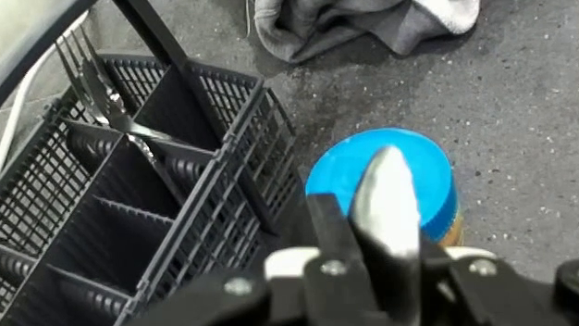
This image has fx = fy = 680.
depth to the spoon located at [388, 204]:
0.15 m
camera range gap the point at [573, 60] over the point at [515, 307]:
0.40 m
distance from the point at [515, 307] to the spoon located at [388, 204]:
0.04 m
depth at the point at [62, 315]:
0.40 m
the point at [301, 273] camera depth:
0.14 m
